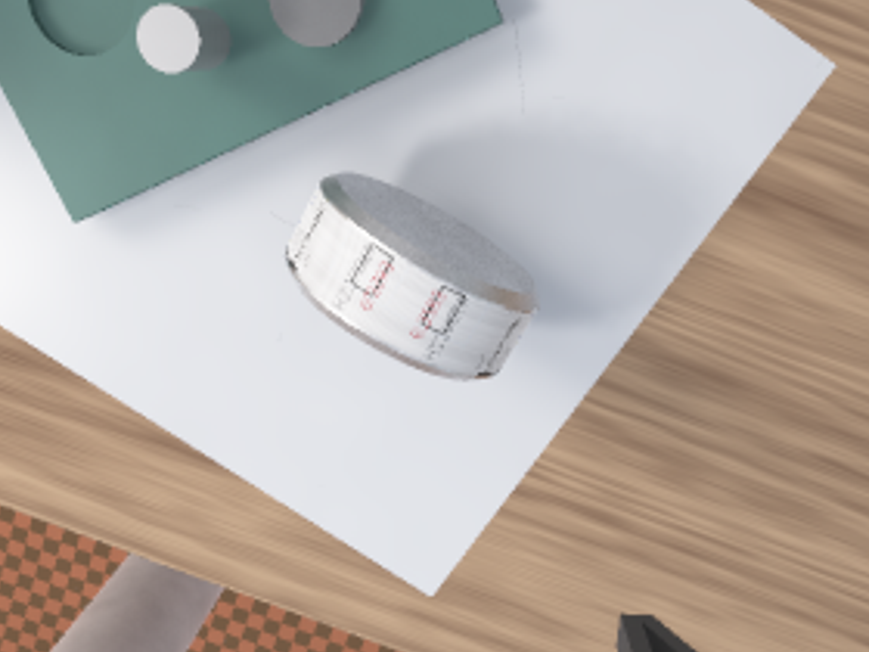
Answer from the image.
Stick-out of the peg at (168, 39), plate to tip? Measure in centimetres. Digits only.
3.6

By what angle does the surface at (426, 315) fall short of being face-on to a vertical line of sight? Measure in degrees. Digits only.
13

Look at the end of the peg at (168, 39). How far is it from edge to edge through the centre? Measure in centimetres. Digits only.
2.1

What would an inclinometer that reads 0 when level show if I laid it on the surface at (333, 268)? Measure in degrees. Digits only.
33

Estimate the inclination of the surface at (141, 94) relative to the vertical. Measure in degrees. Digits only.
90

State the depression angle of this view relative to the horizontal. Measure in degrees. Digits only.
74

